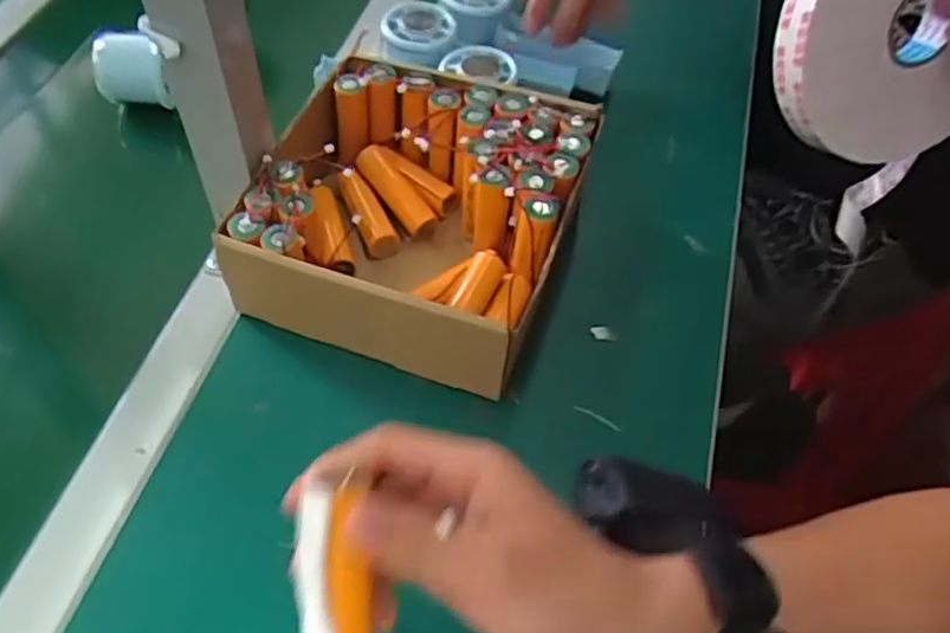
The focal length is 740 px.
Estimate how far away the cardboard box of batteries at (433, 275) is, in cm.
47.3
